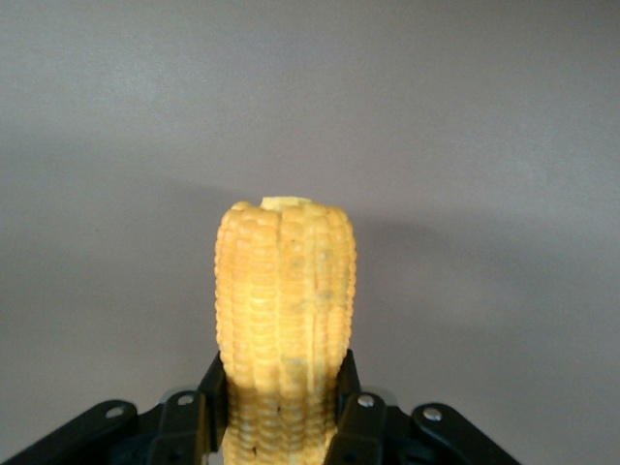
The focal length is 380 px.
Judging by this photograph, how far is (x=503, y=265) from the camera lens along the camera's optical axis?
0.240 meters

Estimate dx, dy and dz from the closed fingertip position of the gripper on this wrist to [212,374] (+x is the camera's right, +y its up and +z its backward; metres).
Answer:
(-0.025, 0.009, 0.030)

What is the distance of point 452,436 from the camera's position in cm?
9.8

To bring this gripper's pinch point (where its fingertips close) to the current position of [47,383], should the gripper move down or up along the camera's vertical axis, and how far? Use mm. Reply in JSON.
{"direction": "down", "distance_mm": 47}

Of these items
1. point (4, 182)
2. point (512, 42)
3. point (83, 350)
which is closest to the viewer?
point (512, 42)

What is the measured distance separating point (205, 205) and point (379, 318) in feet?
0.441

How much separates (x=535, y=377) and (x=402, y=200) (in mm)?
155

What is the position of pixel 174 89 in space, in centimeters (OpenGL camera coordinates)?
(-8.3, 8.7, -22.4)

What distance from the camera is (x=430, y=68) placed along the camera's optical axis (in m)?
0.219

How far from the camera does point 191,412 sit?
0.360 ft

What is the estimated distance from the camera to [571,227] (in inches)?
9.22

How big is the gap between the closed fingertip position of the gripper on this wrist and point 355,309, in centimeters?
9.3

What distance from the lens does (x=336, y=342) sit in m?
0.137

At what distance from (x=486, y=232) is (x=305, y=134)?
0.129m

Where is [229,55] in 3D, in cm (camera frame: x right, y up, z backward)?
(-4.9, 10.5, -22.0)

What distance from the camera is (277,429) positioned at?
134mm

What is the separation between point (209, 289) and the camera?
0.813 feet

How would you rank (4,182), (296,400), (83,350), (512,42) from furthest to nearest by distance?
(83,350), (4,182), (512,42), (296,400)

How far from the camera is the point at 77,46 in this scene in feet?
0.724

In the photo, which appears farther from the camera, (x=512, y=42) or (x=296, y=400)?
(x=512, y=42)

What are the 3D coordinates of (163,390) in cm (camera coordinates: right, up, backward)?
(-10.6, -11.1, -26.3)

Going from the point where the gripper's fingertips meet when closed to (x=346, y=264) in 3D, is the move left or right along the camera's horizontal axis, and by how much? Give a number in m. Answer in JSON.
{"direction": "right", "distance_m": 0.023}

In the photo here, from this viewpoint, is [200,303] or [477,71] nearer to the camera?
[477,71]

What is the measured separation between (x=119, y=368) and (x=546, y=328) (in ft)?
0.963

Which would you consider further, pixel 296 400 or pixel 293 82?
pixel 293 82

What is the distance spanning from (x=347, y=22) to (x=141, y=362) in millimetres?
257

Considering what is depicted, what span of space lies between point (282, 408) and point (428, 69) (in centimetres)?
19.7
